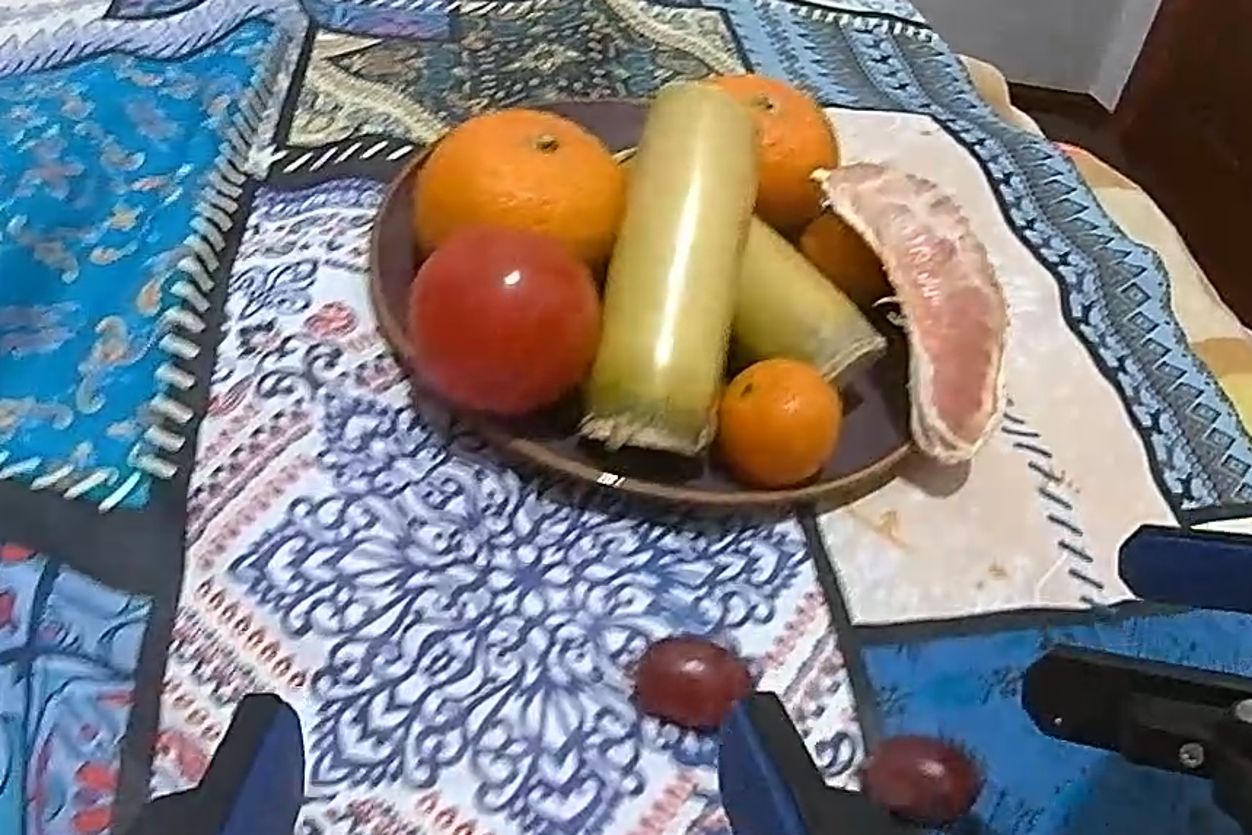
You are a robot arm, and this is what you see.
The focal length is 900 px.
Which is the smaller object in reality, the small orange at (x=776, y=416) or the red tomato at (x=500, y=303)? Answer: the small orange
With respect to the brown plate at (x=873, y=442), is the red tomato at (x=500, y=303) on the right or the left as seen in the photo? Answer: left
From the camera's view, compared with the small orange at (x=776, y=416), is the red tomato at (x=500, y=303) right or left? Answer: left
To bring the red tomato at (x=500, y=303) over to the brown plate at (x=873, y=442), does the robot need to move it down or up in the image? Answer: down
